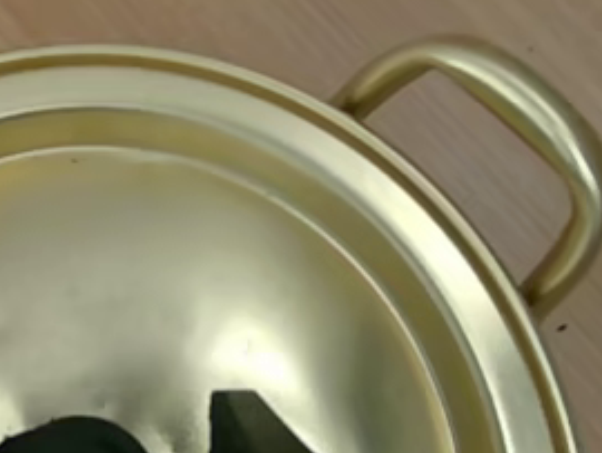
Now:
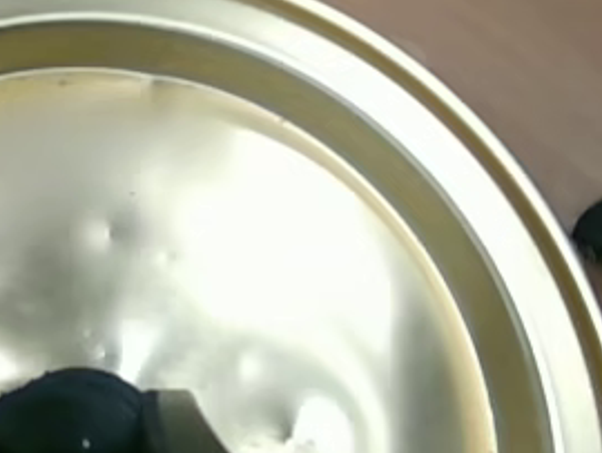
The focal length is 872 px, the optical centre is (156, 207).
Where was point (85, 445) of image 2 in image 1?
moved
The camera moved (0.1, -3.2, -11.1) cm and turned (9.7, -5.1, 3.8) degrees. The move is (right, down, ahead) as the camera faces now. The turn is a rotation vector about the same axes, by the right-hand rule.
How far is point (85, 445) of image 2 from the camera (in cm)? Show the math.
In image 1: it moved, so can't triangulate
Depth ≈ 11.4 cm
